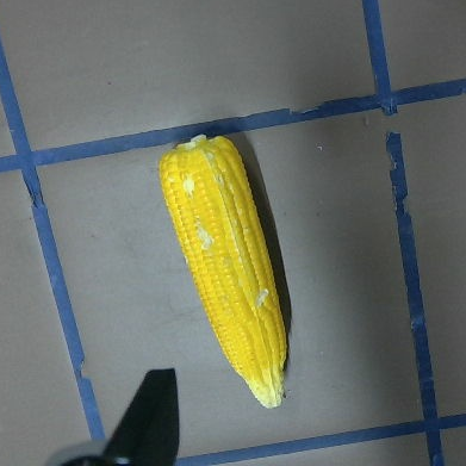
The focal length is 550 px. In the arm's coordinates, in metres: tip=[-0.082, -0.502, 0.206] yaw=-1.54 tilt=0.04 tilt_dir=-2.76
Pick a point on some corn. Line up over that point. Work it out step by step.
Corn: at (204, 180)
Where the gripper would land: (315, 220)
Offset right in the image ~ -0.065 m
Offset up in the image ~ 0.035 m
Image right, in the arm's axes = (cos(yaw), sin(yaw)) = (cos(-1.54), sin(-1.54)) = (0.031, -1.000)
Image up, in the arm's axes = (-sin(yaw), cos(yaw)) = (1.000, 0.031)
Move = offset right * image right + offset up * image up = -0.065 * (0.031, -1.000) + 0.035 * (1.000, 0.031) = (0.033, 0.066) m
Goal = tip + move = (-0.082, -0.502) + (0.033, 0.066) = (-0.049, -0.436) m
Length of the move = sqrt(0.033**2 + 0.066**2) = 0.074 m
Lined up before the move (within 0.02 m)? 0.074 >= 0.02, so no
